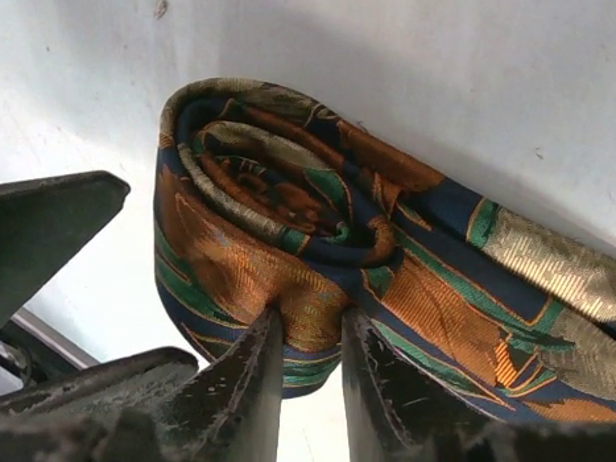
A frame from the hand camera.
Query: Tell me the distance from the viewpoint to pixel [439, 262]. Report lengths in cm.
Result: Approximately 15.1 cm.
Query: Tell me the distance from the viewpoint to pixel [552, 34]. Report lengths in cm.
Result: Approximately 11.8 cm.
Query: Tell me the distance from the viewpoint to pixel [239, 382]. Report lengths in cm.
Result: Approximately 9.5 cm.
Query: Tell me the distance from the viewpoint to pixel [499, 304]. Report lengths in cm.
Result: Approximately 14.5 cm.
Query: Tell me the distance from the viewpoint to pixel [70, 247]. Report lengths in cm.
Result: Approximately 19.4 cm.
